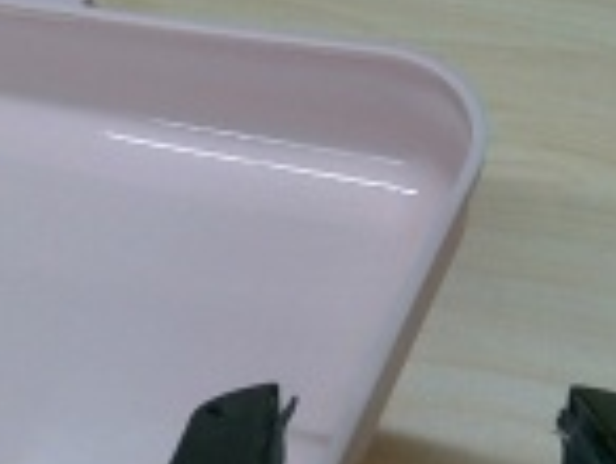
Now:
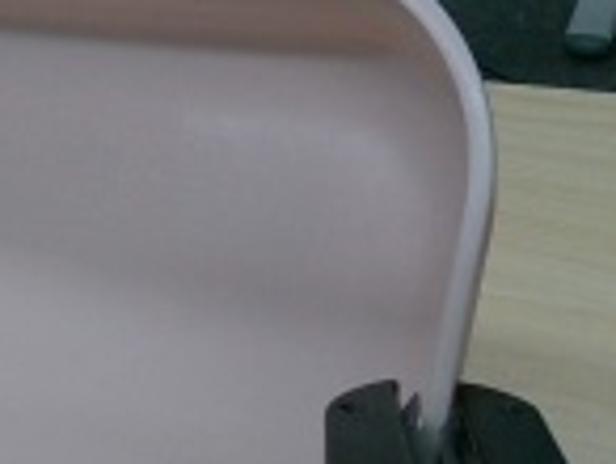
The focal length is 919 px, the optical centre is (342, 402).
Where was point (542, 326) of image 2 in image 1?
[520, 74]
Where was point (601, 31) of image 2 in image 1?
out of view
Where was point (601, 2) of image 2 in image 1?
out of view
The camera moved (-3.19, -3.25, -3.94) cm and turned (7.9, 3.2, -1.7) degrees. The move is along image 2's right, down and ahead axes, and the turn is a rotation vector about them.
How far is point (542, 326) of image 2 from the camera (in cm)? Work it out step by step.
Match in image 1: (520, 74)
Lens distortion: small
Without the rotation = (520, 74) rotated by (-7.9, -3.2, 1.7) degrees = (469, 218)
Disparity in y = 218 - 326 = -108 px
Pixels from centre = 218 - 402 = -184 px
Depth = (focal length × move down - pixels from centre × move ahead) / disparity = (919 × (-3.25) - (-184) × (-3.94)) / (-108) = (-2986.75 - 724.96) / (-108) = -3711.71 / (-108) = 34.4 cm
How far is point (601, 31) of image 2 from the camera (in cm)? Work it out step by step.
Match in image 1: out of view, so can't triangulate
Depth by eye ≈ 133.5 cm
